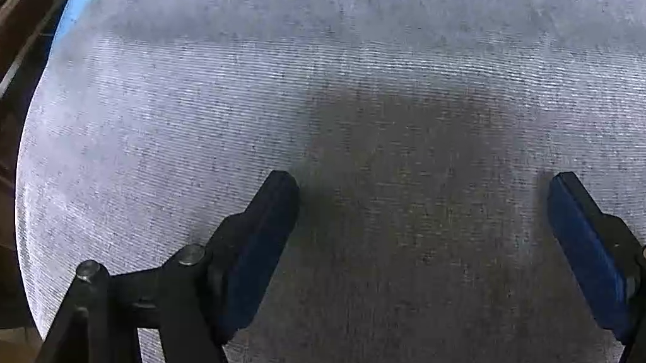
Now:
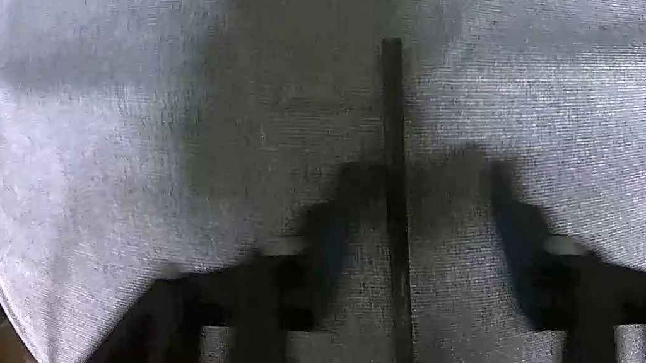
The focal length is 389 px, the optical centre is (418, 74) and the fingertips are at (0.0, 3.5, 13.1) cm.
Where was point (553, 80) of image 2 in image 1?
[638, 68]
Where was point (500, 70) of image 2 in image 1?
[591, 56]
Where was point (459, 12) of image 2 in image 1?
[550, 17]
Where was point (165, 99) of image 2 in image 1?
[284, 55]
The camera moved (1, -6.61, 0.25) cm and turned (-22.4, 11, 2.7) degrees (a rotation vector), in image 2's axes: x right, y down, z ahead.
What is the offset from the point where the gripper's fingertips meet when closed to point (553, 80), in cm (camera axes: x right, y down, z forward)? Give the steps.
In image 1: (638, 68)
Lens distortion: large, but it mostly cancels out here
Corrected for the turn = (638, 68) rotated by (22.4, -11, -2.7) degrees = (558, -95)
Disparity in y = -95 - 80 = -175 px
Pixels from centre = -95 - 74 = -169 px
Depth = (focal length * move down - pixels from centre * move ahead) / disparity = (389 * (-6.61) - (-169) * 0.25) / (-175) = (-2571.29 - (-42.25)) / (-175) = -2529.04 / (-175) = 14.5 cm
Right of the camera ~ 5.2 cm
Down from the camera ~ 0.2 cm
Offset = (right, down, depth) - fingertips = (5.2, 0.2, 14.5) - (0.0, 3.5, 13.1) = (5.2, -3.3, 1.4) cm
Would closing now pinch that exact spot? no
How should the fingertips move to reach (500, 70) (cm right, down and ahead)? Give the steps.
In image 1: (591, 56)
Lens distortion: small
Corrected for the turn = (591, 56) rotated by (22.4, -11, -2.7) degrees = (515, -108)
Disparity in y = -108 - 70 = -178 px
Pixels from centre = -108 - 74 = -182 px
Depth = (focal length * move down - pixels from centre * move ahead) / disparity = (389 * (-6.61) - (-182) * 0.25) / (-178) = (-2571.29 - (-45.5)) / (-178) = -2525.79 / (-178) = 14.2 cm
Right of the camera = (x - centre x) * depth / focal length = (500 - 418) * 14.2 / 389 = 3.0 cm
Down from the camera = (y - centre y) * depth / focal length = (70 - 74) * 14.2 / 389 = -0.1 cm
Offset = (right, down, depth) - fingertips = (3.0, -0.1, 14.2) - (0.0, 3.5, 13.1) = (3.0, -3.6, 1.1) cm
Would closing now pinch that exact spot? no
